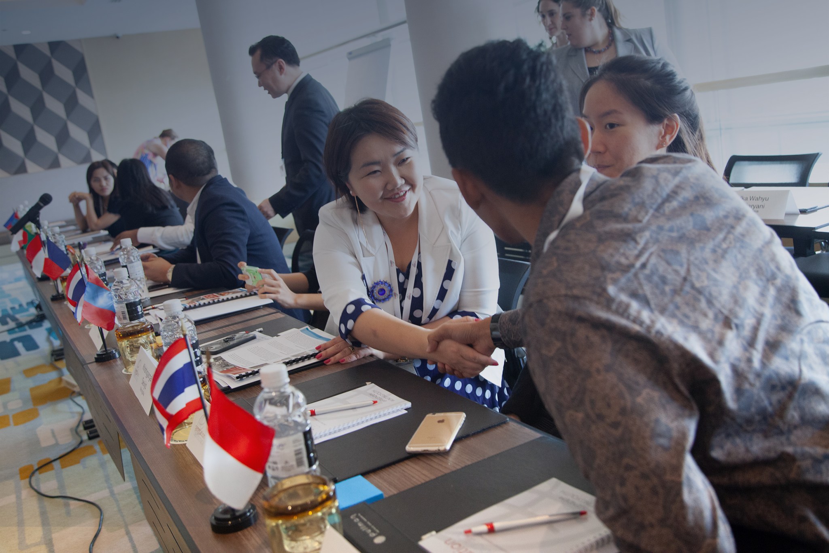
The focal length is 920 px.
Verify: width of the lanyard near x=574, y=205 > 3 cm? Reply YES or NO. NO
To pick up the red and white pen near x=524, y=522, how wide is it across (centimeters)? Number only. 1.1
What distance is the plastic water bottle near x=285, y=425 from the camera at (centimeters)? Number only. 127.4
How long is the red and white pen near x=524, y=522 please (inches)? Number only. 6.5
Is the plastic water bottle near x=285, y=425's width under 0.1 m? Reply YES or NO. YES
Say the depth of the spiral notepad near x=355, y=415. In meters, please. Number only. 1.635
